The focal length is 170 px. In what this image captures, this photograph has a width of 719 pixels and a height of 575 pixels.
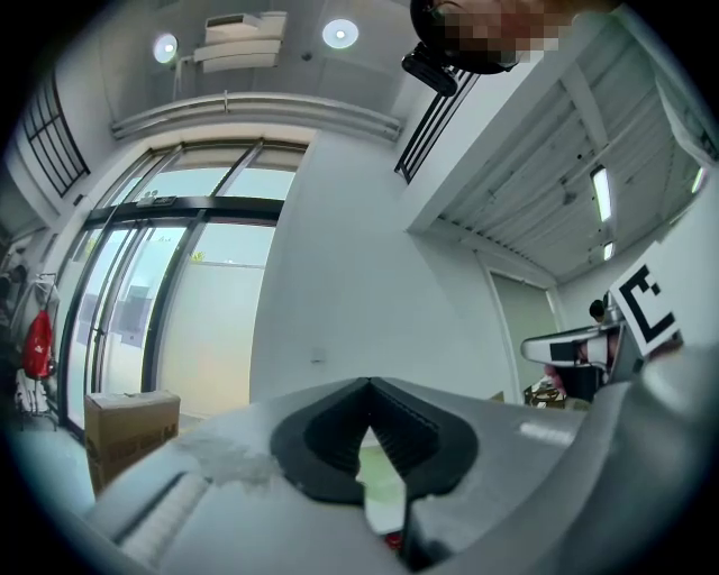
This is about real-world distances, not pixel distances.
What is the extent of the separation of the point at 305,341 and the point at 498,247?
8.950 feet

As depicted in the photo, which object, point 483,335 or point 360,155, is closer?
point 483,335

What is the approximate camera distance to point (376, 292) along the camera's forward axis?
121.7cm

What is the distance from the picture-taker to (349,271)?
1215 mm

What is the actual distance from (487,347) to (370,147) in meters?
3.250

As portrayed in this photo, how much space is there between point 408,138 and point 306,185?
80.05 inches

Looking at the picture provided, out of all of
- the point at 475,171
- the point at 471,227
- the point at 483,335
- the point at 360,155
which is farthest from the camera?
the point at 360,155

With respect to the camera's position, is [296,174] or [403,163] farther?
[403,163]

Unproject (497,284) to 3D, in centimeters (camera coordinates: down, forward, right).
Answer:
(-11.0, 210.7, 194.3)

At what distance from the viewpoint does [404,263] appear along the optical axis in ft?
4.671

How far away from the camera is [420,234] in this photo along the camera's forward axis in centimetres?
166.9

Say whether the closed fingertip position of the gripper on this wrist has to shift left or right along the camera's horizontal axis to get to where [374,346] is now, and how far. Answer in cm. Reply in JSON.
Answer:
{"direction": "right", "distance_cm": 5.8}

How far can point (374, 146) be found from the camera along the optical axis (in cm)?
237.1

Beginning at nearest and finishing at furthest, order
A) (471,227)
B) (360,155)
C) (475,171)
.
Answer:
(475,171) → (471,227) → (360,155)

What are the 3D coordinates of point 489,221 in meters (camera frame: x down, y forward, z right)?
(-0.879, 1.737, 1.554)

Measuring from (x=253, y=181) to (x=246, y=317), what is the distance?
182.2 centimetres

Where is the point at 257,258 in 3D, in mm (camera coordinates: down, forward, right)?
(-297, 1346, -949)

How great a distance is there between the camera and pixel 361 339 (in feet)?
3.428

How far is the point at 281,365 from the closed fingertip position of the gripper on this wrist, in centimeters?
93.2

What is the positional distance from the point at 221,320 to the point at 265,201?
1.238 m

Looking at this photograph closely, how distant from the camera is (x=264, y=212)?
1.448 metres

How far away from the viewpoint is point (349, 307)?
1106mm

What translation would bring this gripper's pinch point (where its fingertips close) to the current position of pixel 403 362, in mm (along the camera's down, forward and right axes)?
(417, 960, 256)

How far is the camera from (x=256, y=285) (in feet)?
4.084

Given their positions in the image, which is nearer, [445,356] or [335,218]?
[445,356]

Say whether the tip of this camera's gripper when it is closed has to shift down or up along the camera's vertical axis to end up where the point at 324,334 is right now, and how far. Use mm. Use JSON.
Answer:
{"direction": "down", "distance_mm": 200}

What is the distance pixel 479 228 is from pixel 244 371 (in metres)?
2.851
